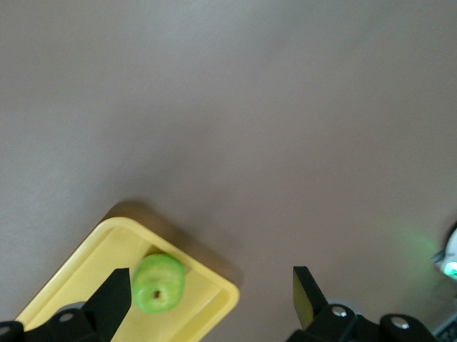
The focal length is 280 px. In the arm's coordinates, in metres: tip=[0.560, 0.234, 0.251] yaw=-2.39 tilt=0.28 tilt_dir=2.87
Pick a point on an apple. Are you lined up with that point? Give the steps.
Apple: at (159, 277)
Where the gripper would land: (195, 154)
Error right in the picture ≈ -0.059 m
Error up in the picture ≈ -0.151 m
Picture right, in the arm's axes = (cos(yaw), sin(yaw)) = (cos(-2.39), sin(-2.39)) = (-0.731, -0.683)
Picture up, in the arm's axes = (-sin(yaw), cos(yaw)) = (0.683, -0.731)
Move = error right · picture right + error up · picture up = -0.059 · (-0.731, -0.683) + (-0.151) · (0.683, -0.731) = (-0.060, 0.151) m
New position = tip + move = (0.560, 0.234) + (-0.060, 0.151) = (0.500, 0.385) m
Distance to move = √((-0.060)² + 0.151²) = 0.162 m
Lined up (within 0.02 m)? 0.162 ≥ 0.02, so no
